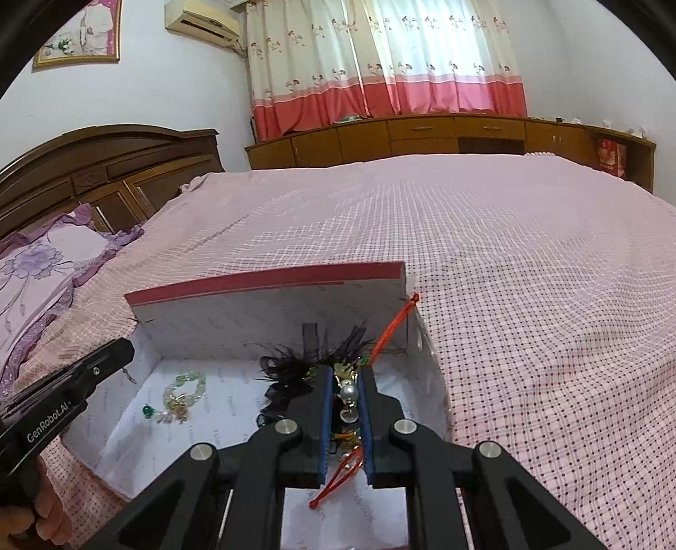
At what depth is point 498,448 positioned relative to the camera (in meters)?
0.06

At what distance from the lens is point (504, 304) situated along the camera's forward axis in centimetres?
22.2

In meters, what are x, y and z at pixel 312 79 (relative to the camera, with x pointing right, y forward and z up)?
(-0.223, 1.950, 1.674)

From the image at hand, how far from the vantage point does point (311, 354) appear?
0.18 m

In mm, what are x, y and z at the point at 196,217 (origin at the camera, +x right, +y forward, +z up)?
(-444, 787, 190)

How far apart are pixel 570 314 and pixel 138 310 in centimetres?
41.4

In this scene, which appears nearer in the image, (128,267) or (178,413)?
(178,413)

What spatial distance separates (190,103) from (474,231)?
187.2cm

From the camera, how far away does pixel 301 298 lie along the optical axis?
0.642 feet

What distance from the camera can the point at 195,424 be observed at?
0.575 feet

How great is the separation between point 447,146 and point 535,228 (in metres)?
1.83

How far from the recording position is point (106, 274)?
1.611 ft

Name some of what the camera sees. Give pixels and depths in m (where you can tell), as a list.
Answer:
- pearl earring (349, 390): 0.108 m
- bracelet (185, 390)
- purple pillow (37, 269)

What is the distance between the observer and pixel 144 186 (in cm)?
97.7

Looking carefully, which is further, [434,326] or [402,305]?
[434,326]

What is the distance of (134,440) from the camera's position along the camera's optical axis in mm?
159

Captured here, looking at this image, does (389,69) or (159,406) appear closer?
(159,406)

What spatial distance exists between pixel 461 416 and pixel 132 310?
30.7 centimetres
